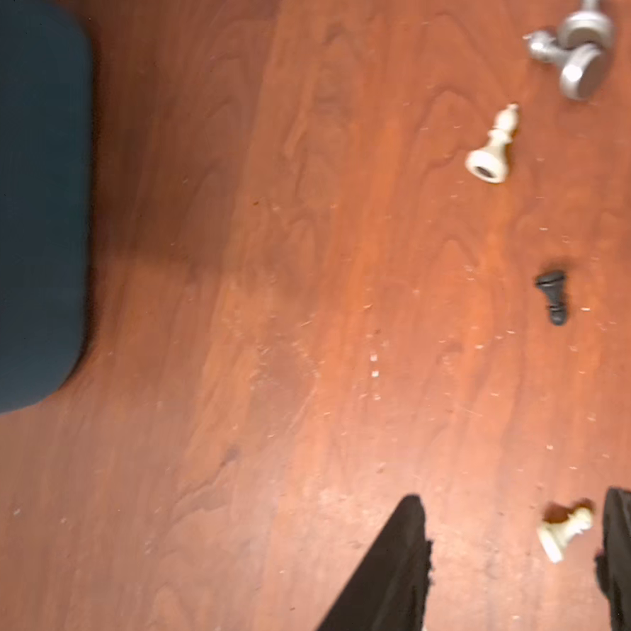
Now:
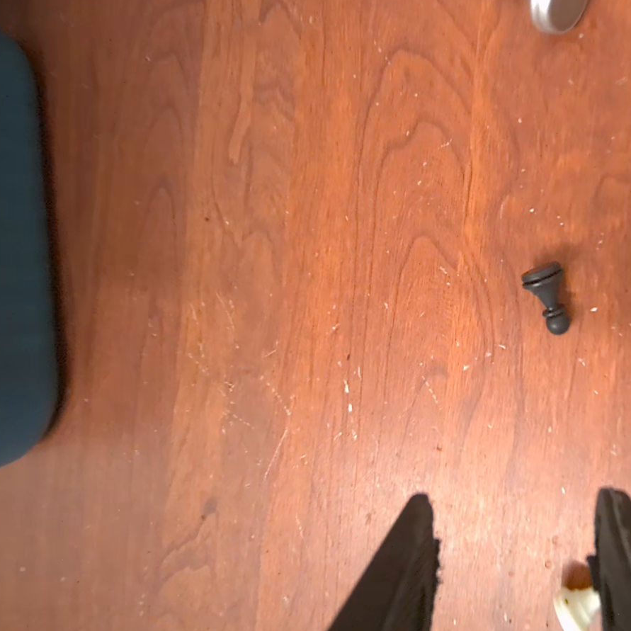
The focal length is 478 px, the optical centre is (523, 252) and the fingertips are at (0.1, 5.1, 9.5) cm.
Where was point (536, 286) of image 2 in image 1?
[545, 287]
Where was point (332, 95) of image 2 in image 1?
[384, 117]
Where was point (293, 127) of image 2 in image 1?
[346, 136]
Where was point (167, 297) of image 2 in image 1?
[208, 266]
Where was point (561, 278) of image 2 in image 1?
[563, 283]
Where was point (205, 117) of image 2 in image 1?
[264, 117]
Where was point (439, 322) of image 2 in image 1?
[460, 309]
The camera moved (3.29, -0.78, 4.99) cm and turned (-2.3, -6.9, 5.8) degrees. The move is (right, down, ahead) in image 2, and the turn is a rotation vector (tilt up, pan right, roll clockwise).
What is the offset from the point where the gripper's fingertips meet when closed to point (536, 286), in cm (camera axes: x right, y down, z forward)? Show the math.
In image 1: (545, 287)
Lens distortion: small
Without the rotation = (545, 287) rotated by (2.3, 6.9, -5.8) degrees = (606, 263)
Disparity in x = 606 - 536 = 70 px
Pixels from centre = 606 - 523 = 83 px
Depth = (focal length × move right - pixels from centre × move ahead) / disparity = (478 × 3.29 - 83 × 4.99) / 70 = (1572.62 - 414.17) / 70 = 1158.45 / 70 = 16.5 cm
Right of the camera = (x - centre x) × depth / focal length = (536 - 523) × 16.5 / 478 = 0.4 cm
Down from the camera = (y - centre y) × depth / focal length = (286 - 252) × 16.5 / 478 = 1.2 cm
Offset = (right, down, depth) - fingertips = (0.4, 1.2, 16.5) - (0.1, 5.1, 9.5) = (0.3, -3.9, 7.0) cm
Between the fingers? no
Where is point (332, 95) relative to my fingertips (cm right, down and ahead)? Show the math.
In image 1: (384, 117)
Lens distortion: small
Without the rotation = (384, 117) rotated by (2.3, 6.9, -5.8) degrees = (430, 112)
Disparity in x = 430 - 332 = 98 px
Pixels from centre = 430 - 523 = -93 px
Depth = (focal length × move right - pixels from centre × move ahead) / disparity = (478 × 3.29 - (-93) × 4.99) / 98 = (1572.62 - (-464.07)) / 98 = 2036.69 / 98 = 20.8 cm
Right of the camera ≈ -8.2 cm
Down from the camera ≈ -6.3 cm
Offset = (right, down, depth) - fingertips = (-8.2, -6.3, 20.8) - (0.1, 5.1, 9.5) = (-8.3, -11.4, 11.3) cm
Between the fingers? no
